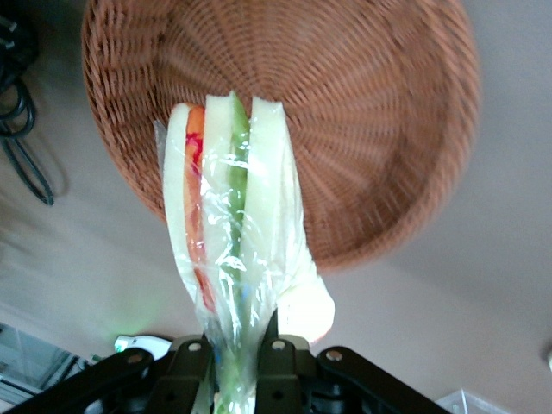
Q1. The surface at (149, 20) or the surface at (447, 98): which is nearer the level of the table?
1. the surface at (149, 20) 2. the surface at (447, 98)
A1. 1

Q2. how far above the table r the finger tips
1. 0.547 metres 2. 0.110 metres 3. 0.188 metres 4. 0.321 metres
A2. 3

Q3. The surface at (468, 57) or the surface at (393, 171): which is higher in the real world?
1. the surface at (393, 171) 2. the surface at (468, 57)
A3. 2

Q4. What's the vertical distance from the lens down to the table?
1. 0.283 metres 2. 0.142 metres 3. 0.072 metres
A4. 1

